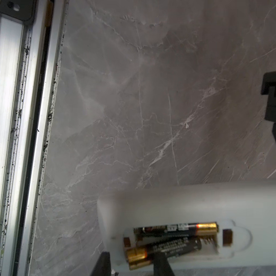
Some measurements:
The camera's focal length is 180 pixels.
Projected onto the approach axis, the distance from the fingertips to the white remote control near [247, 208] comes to 1.0 cm.
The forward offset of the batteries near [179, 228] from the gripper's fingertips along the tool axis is 1.1 cm.
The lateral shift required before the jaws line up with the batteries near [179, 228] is 2.6 cm right.
